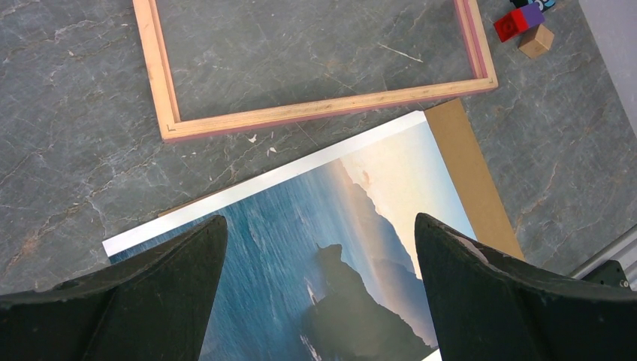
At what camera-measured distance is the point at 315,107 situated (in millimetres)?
372

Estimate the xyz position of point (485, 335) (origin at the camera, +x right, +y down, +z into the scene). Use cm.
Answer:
(4.2, 4.0, 8.4)

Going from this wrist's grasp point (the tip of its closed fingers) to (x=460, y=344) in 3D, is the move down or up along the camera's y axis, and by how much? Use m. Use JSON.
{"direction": "down", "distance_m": 0.032}

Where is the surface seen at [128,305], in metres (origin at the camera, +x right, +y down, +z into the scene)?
(-0.045, 0.028, 0.074)

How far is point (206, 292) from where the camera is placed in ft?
0.40

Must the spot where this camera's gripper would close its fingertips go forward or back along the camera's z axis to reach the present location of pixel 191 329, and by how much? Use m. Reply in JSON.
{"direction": "back", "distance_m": 0.041}

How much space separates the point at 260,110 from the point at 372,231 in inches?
7.53

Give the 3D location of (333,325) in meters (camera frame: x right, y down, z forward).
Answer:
(0.011, 0.162, 0.367)

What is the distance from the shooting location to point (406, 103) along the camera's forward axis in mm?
420

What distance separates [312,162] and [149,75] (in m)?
0.19

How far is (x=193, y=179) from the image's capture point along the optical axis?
34.5cm

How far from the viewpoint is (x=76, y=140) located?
0.32 meters

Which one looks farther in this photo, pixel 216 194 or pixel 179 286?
pixel 216 194

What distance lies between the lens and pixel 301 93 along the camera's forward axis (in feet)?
1.27

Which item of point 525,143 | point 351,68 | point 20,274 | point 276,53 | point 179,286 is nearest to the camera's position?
point 179,286

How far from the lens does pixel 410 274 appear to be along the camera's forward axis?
0.40 meters

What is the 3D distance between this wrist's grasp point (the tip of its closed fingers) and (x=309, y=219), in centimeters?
22.4

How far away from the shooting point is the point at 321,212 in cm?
37.6

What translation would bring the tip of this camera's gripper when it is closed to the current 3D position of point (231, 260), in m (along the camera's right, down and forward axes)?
(-0.095, 0.065, 0.195)

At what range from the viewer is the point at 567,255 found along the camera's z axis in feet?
1.57

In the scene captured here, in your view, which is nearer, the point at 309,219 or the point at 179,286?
the point at 179,286

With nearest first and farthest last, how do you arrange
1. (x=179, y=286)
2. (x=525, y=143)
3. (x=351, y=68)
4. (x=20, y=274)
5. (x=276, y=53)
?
1. (x=179, y=286)
2. (x=20, y=274)
3. (x=276, y=53)
4. (x=351, y=68)
5. (x=525, y=143)

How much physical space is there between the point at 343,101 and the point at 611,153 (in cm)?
47.6

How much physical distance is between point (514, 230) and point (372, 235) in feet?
0.72

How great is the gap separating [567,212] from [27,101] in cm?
69.0

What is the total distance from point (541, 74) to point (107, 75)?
0.59 meters

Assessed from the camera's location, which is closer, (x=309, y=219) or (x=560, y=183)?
(x=309, y=219)
